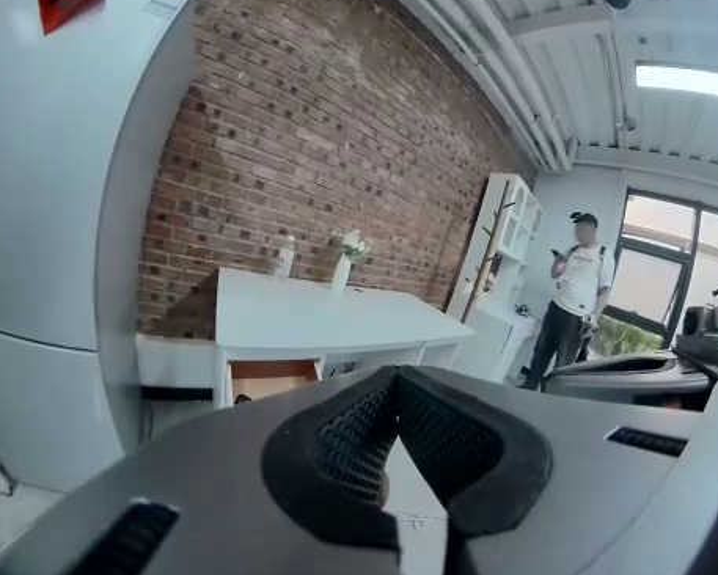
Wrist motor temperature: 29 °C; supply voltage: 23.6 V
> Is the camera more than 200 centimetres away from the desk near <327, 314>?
no
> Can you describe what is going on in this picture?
A dark gripper fills the foreground of a room with a brick wall and exposed ceiling pipes. A white desk with a drawer pulled open stands against the bricks, holding a bottle and a vase of flowers. On the right, a person in a cap and white T-shirt stands near a window.
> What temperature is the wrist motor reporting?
29 °C
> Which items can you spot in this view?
There is a white desk with an open drawer, a bottle, a vase of flowers, a white shelf unit, a coat rack, a person, a window and a black gripper.
